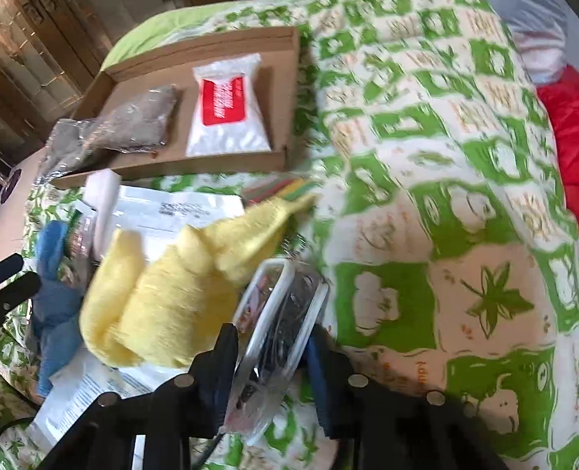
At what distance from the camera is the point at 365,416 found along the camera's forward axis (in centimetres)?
5.7

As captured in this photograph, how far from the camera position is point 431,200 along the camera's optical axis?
0.327ft

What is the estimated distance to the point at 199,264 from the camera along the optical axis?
13.2 centimetres

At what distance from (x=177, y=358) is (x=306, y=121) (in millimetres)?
221

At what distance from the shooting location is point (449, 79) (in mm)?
142

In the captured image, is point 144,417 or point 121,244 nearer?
point 144,417

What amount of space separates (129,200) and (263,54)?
0.236m

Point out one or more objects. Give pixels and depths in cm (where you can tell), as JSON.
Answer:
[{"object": "rumpled yellow towel", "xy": [172, 299], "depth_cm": 12.0}, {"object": "clear plastic pouch", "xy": [278, 316]}]

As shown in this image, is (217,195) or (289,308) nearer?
(289,308)

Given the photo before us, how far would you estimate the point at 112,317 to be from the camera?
0.414 ft

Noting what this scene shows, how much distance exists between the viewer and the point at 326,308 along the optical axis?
109 mm

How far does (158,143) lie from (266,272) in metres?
0.194

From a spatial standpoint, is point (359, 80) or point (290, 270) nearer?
point (290, 270)

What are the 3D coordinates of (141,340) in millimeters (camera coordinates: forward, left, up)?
(114, 77, -54)

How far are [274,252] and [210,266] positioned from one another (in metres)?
0.044

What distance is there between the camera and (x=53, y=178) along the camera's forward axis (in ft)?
0.663

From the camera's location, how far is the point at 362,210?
0.441 ft

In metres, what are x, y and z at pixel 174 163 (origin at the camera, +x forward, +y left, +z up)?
(0.195, 0.092, 0.060)
